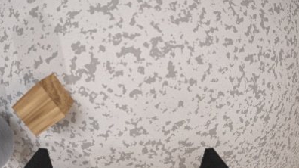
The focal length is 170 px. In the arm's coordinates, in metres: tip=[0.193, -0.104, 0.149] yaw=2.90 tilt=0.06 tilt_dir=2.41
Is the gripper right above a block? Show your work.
Block: pixel (44, 105)
Where the gripper would land: (122, 117)
Error right in the image: about -0.064 m
Error up in the image: about 0.029 m
Image right, in the arm's axes = (cos(yaw), sin(yaw)) = (cos(2.90), sin(2.90)) = (-0.971, 0.239)
Image up, in the arm's axes = (-sin(yaw), cos(yaw)) = (-0.239, -0.971)
Move = error right * image right + error up * image up = -0.064 * (-0.971, 0.239) + 0.029 * (-0.239, -0.971) = (0.055, -0.043) m
Target = tip + move = (0.193, -0.104) + (0.055, -0.043) = (0.248, -0.147) m
Length of the move = sqrt(0.055^2 + (-0.043)^2) = 0.070 m
Lined up (within 0.02 m)? 0.070 >= 0.02, so no
